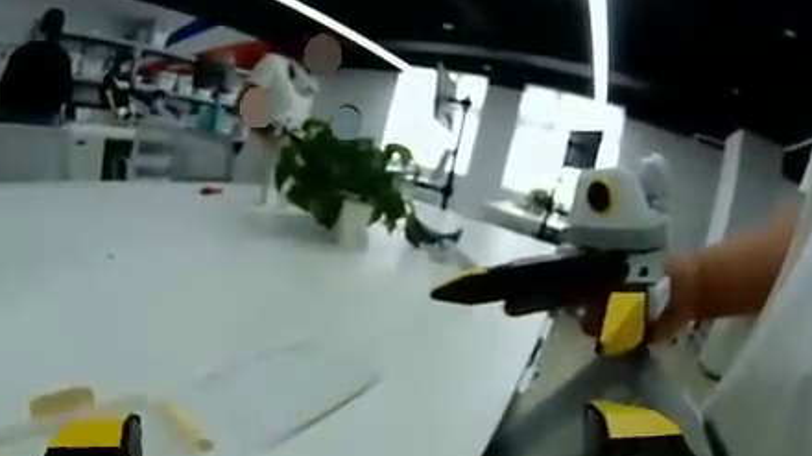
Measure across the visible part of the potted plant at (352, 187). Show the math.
Physical size ≈ 32.9 cm
Edge pixels: (278, 164), (406, 205)
Size in the image = √((406 - 278)² + (205 - 164)²) = 134 px
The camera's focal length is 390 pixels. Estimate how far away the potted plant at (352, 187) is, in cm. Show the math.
Depth = focal length × physical size / size in the image = 390 × 32.9 / 134 = 95.8 cm
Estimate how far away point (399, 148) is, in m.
1.004
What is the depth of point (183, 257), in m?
0.639
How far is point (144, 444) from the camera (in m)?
0.245
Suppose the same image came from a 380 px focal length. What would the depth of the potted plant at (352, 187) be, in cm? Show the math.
Depth = focal length × physical size / size in the image = 380 × 32.9 / 134 = 93.3 cm
